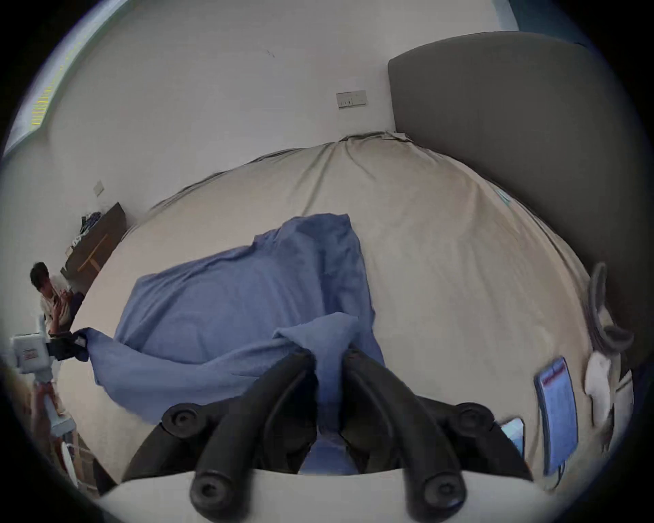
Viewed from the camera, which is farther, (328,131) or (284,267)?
(328,131)

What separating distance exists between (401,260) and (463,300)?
0.116 metres

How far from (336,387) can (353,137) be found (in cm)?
126.2

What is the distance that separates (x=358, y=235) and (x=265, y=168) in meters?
0.749

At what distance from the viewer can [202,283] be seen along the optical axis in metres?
0.343

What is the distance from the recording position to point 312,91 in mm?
824

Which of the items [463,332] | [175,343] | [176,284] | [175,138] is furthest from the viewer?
[175,138]

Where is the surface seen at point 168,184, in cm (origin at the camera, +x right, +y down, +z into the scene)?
(-116.9, -57.3, 104.6)

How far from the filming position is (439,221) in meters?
0.346

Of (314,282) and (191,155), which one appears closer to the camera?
(314,282)

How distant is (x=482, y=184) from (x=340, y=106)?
0.926 meters

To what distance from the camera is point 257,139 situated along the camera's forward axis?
991 millimetres

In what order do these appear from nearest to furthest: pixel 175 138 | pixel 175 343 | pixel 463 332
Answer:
pixel 463 332
pixel 175 343
pixel 175 138

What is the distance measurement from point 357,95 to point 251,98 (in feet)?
2.040

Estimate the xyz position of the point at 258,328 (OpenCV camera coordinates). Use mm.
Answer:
(-95, 91, 248)

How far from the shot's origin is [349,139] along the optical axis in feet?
3.298

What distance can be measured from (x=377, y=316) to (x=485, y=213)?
361 millimetres

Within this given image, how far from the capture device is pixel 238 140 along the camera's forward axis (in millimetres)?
970

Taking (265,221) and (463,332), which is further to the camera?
(265,221)

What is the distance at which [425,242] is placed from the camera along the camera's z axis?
314 mm

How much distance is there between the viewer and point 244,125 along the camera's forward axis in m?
0.909

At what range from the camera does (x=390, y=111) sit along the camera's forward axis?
3.049 ft

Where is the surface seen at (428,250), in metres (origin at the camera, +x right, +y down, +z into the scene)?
(0.172, -0.019, 0.299)
